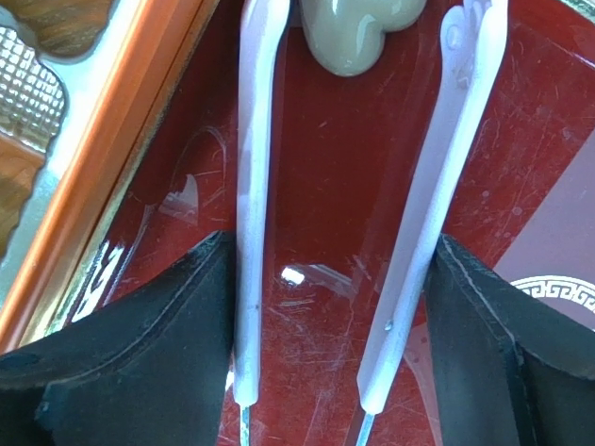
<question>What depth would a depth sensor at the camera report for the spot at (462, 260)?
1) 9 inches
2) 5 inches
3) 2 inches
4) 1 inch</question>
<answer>2) 5 inches</answer>
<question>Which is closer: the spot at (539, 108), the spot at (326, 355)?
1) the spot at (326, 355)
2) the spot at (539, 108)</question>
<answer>2) the spot at (539, 108)</answer>
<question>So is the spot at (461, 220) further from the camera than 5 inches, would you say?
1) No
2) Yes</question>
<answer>2) Yes</answer>
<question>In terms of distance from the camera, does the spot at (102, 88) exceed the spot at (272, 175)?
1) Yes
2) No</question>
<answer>2) No</answer>
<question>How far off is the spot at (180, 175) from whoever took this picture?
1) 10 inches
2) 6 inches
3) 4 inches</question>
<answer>2) 6 inches</answer>
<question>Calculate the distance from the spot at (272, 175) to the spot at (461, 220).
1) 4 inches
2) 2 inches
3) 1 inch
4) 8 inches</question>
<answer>2) 2 inches</answer>
